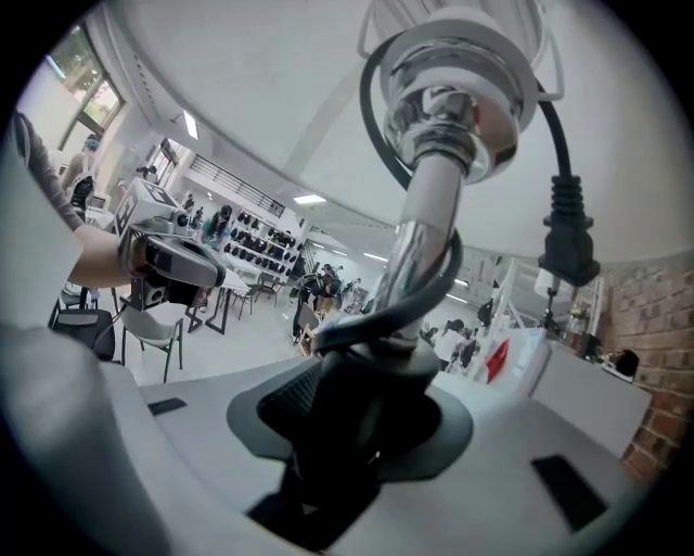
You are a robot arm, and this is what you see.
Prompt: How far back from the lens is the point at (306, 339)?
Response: around 194 cm

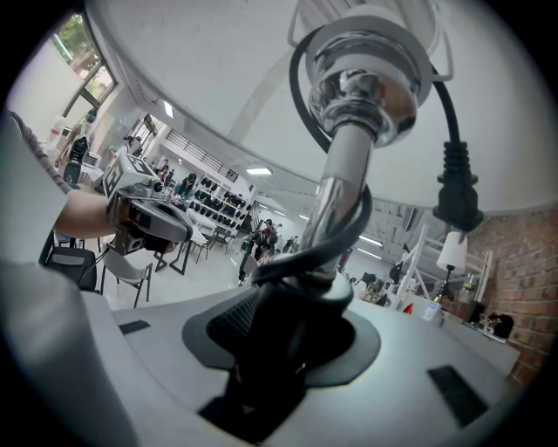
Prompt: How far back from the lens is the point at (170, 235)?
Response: around 15 cm

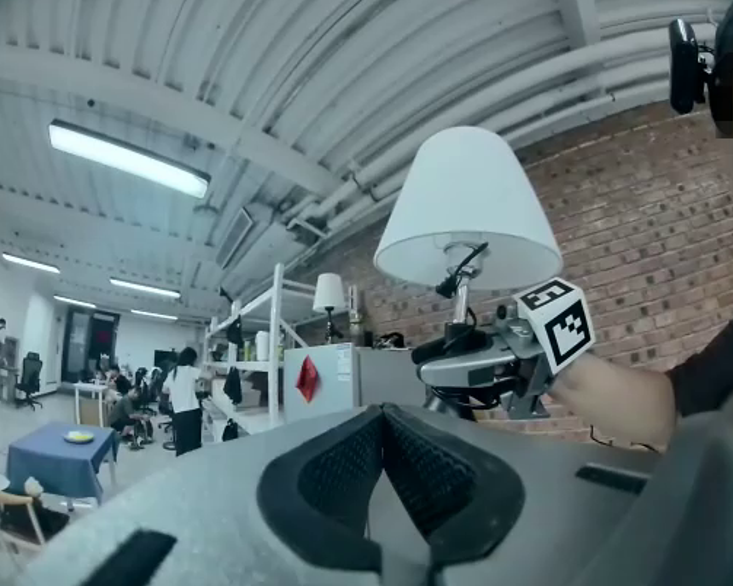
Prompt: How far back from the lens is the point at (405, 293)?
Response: around 138 cm

